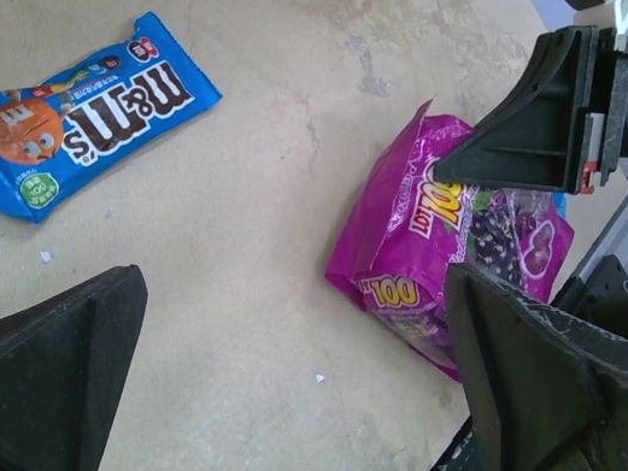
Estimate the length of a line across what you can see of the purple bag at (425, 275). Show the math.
Real size ≈ 11.0 cm
Endpoints: (387, 323), (494, 190)
Size in pixels = √((494 - 387)² + (323 - 190)²) = 171 px
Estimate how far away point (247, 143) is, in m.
0.328
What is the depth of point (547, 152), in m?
0.313
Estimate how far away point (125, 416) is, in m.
0.241
